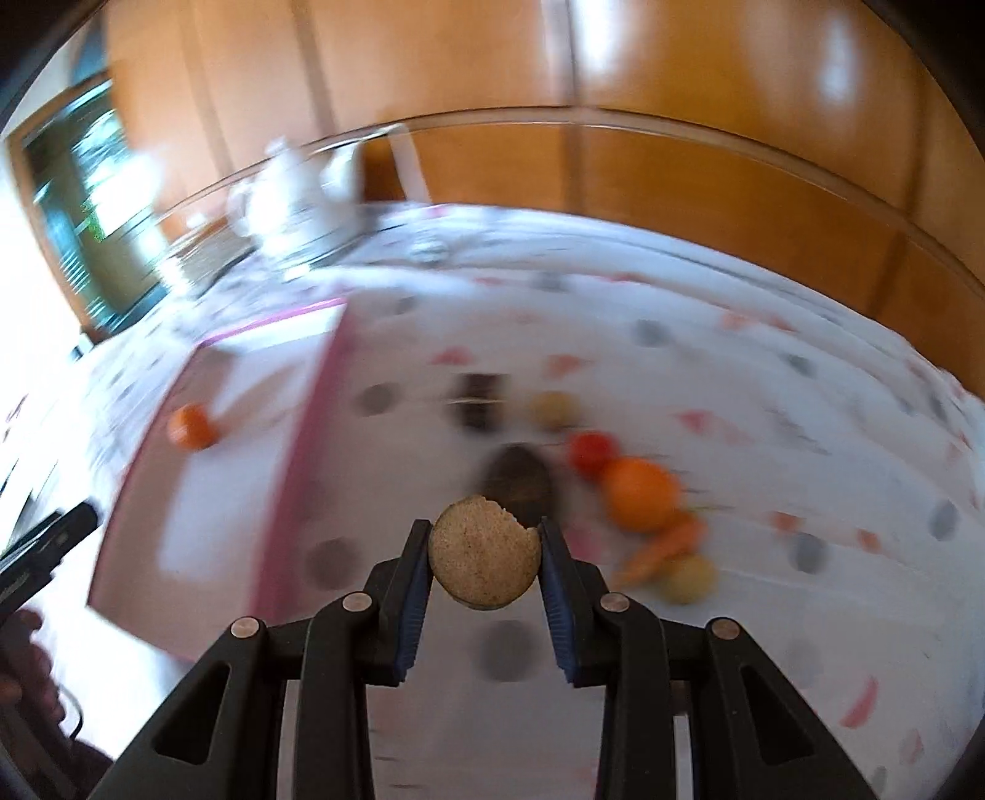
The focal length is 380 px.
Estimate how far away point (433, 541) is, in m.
0.108
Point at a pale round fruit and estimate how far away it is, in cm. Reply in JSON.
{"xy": [484, 557], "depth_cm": 10.3}
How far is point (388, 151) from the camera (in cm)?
41.4
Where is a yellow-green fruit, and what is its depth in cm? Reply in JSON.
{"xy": [689, 579], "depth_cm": 15.1}
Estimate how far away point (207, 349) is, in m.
0.322
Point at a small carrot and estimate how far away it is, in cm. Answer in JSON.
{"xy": [682, 537], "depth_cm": 16.6}
